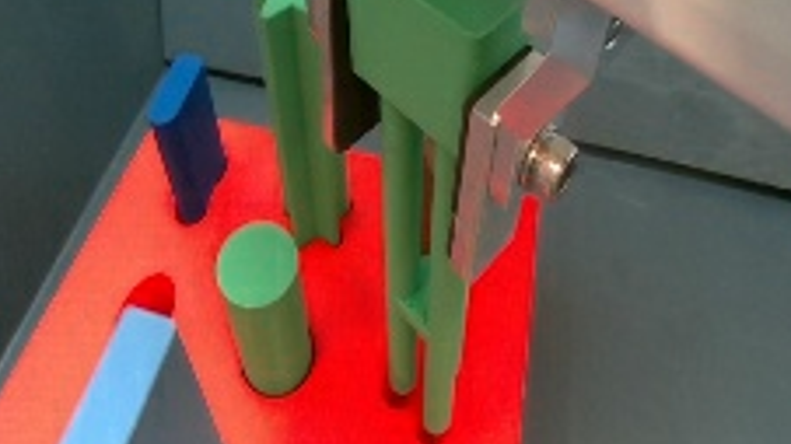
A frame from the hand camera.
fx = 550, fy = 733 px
**How far from the camera would you say the green round cylinder is? In centimetres, please.**
roughly 21.3 centimeters

**How far from the camera would you say the green star-topped post near column 316, row 183 is? In centimetres, please.**
roughly 26.3 centimeters

**To grasp the green round cylinder, what opening width is needed? In centimetres, please.**
roughly 2.9 centimeters

